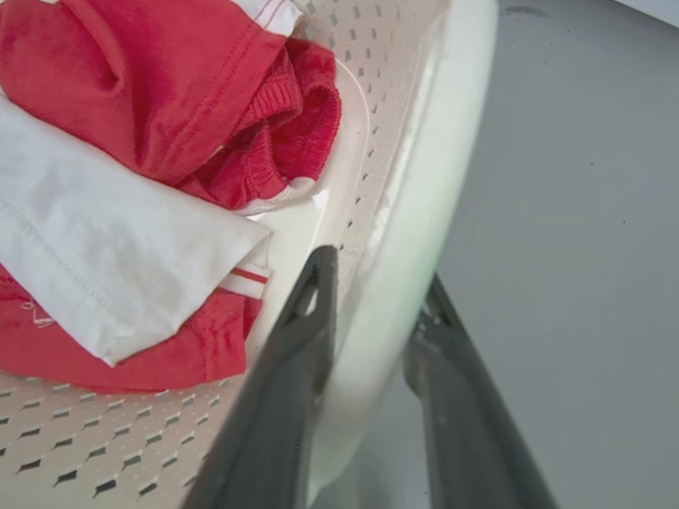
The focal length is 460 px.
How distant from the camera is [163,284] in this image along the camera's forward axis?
0.667 ft

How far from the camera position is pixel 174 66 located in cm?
20.8

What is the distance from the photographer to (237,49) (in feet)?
0.663

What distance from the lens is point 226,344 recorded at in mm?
212

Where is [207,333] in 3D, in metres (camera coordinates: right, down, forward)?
(-0.060, 0.036, 0.212)

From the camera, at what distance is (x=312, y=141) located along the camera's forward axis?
0.767 ft

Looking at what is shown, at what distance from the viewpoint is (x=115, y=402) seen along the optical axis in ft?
0.683

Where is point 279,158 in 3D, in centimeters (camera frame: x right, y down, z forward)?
(-3.1, -5.0, 23.7)

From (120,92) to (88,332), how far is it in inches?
4.04

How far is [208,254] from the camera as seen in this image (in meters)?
0.207

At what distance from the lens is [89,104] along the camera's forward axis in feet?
0.651

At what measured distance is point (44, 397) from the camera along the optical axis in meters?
0.200

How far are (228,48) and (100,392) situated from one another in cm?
16.4

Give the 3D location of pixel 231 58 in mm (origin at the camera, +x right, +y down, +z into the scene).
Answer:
(-48, -88, 202)

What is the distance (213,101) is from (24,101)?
0.081 m

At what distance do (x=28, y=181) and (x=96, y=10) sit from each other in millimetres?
86

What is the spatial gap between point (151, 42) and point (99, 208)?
0.263ft

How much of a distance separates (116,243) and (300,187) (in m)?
0.089
